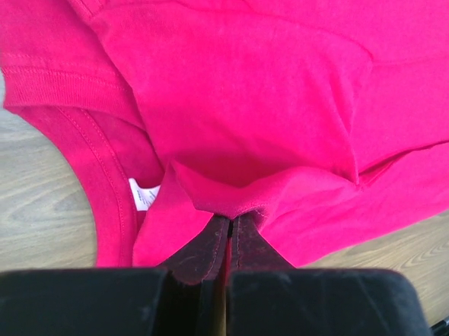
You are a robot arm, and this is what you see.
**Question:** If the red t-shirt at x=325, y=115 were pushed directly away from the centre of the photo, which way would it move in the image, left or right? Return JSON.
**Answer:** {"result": "right"}

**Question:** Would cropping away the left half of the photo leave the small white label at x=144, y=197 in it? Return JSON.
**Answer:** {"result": "no"}

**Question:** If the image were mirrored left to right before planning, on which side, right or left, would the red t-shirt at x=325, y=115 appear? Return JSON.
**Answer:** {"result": "left"}

